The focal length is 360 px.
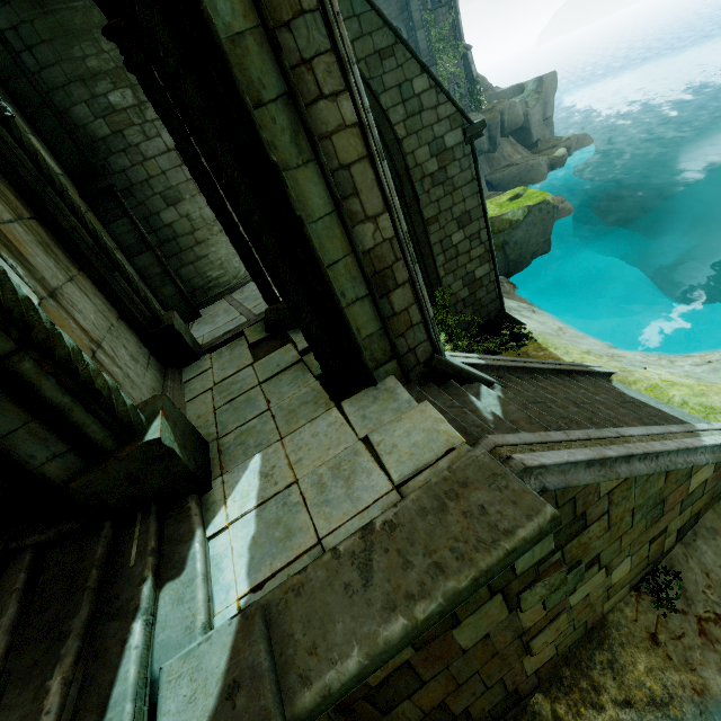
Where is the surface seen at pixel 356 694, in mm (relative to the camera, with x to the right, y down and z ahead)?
(-35, 2981, 3217)

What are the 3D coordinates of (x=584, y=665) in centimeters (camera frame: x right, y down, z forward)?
(329, 448, 530)

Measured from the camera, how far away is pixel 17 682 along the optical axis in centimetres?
264

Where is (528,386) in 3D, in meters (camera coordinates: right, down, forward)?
(2.75, 0.43, 5.89)

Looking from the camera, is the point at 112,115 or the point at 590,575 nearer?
the point at 590,575

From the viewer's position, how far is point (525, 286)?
1659cm

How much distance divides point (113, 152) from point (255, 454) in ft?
31.1

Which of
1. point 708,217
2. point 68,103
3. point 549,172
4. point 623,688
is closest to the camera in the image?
point 623,688

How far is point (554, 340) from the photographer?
993 centimetres

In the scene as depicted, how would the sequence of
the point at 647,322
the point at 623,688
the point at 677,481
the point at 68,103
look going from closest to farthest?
1. the point at 677,481
2. the point at 623,688
3. the point at 68,103
4. the point at 647,322

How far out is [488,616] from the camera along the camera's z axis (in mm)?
3707

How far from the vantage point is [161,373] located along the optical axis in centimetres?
705

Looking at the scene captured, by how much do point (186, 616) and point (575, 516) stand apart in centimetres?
369

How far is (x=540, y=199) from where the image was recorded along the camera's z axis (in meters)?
13.8

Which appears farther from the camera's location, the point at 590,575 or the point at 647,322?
the point at 647,322

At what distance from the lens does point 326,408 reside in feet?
15.3

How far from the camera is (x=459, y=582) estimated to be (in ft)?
8.07

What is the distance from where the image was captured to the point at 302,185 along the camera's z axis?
346 cm

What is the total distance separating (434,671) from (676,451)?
3744mm

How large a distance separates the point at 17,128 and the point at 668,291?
2649cm

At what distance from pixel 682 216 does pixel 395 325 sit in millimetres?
35627

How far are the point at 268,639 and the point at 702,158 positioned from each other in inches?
1853
